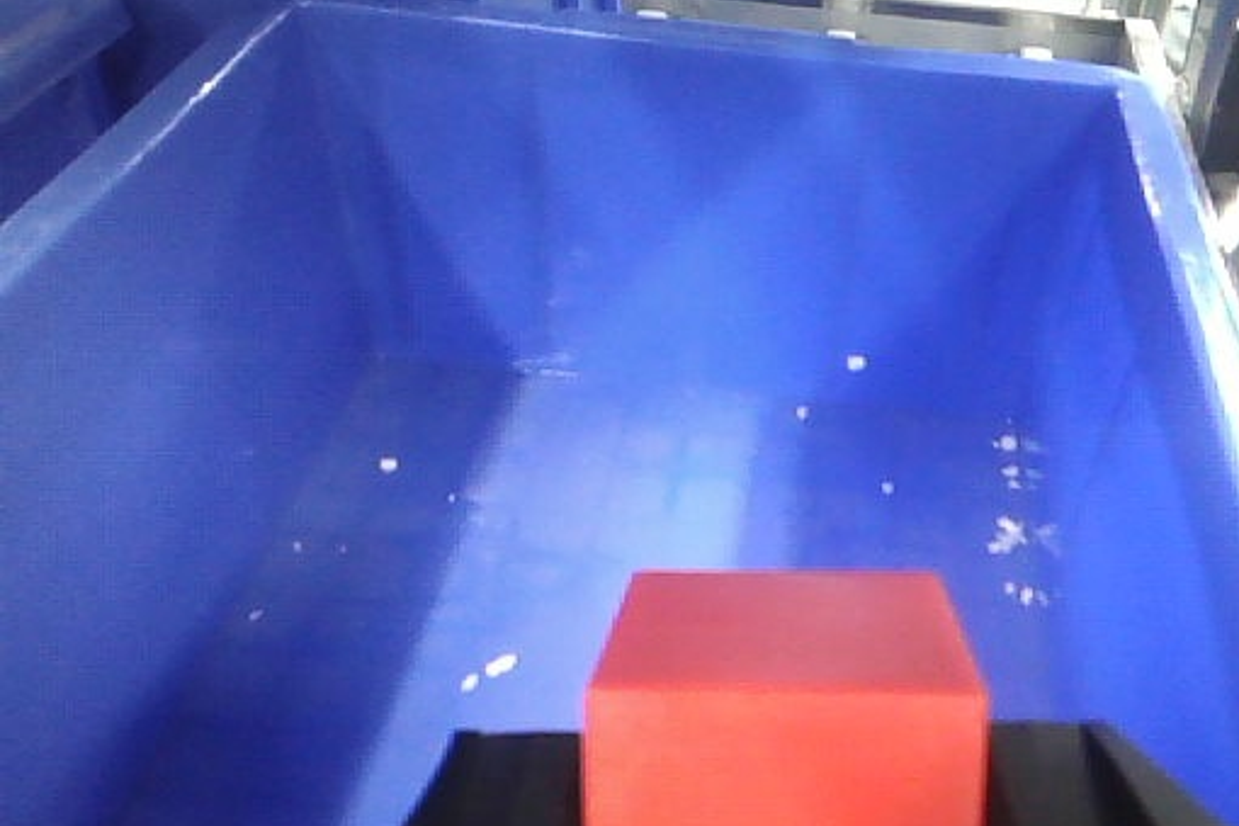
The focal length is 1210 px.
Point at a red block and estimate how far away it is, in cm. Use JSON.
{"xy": [785, 732], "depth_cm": 10.1}
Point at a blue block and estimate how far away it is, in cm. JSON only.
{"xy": [397, 343], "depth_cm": 56.8}
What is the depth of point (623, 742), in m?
0.10
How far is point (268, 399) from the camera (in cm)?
47.0
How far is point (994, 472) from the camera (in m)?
0.55
